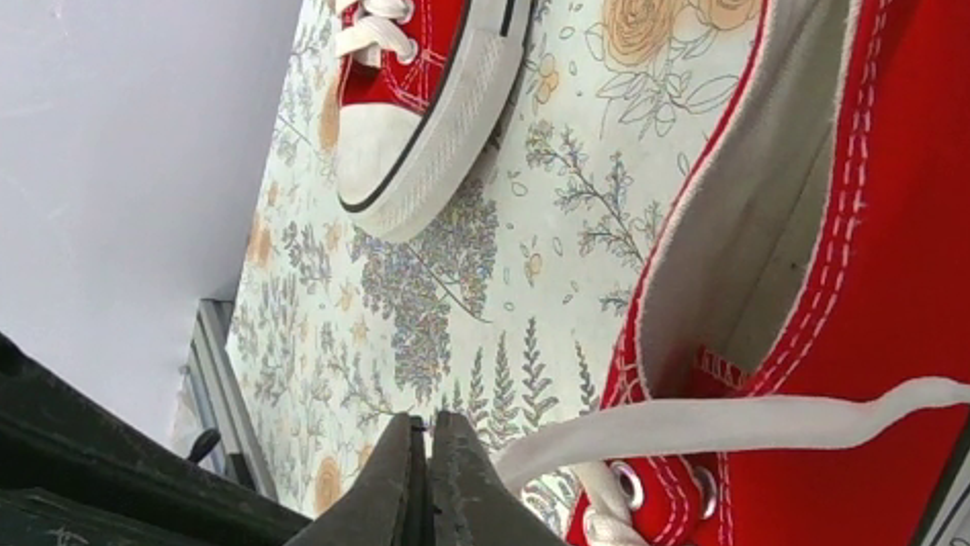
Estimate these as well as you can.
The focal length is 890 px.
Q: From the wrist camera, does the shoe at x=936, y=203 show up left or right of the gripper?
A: Hmm, right.
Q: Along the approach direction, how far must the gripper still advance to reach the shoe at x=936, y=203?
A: Roughly 1.5cm.
